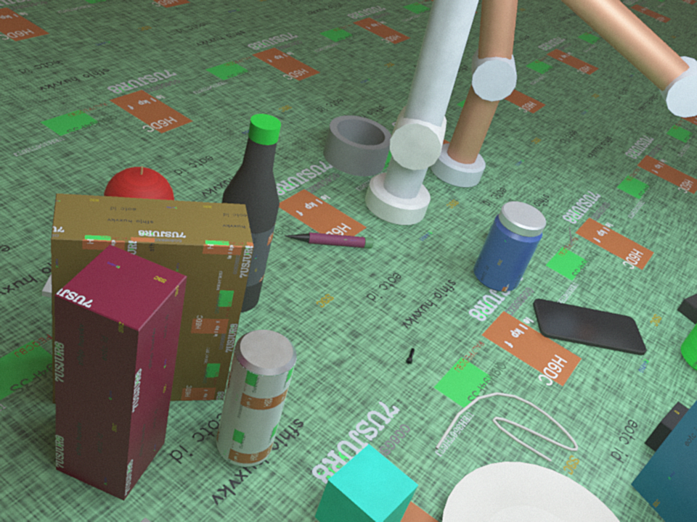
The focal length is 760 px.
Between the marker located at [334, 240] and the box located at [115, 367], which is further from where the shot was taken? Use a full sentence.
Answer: From the camera's viewpoint, the farther of the box located at [115, 367] and the marker located at [334, 240] is the marker.
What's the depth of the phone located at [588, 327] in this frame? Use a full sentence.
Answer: The camera is separated from the phone located at [588, 327] by 0.976 metres.
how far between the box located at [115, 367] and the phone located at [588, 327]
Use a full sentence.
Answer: In the real scene, the box located at [115, 367] and the phone located at [588, 327] are separated by 0.640 metres, point to point.
